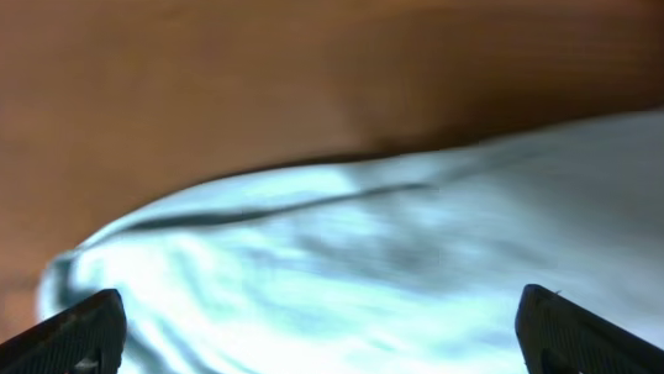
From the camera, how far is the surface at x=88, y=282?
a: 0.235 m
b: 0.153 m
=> a
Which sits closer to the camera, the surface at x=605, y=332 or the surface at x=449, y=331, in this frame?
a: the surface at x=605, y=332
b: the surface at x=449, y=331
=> a
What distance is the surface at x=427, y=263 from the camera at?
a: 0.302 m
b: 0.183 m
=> b
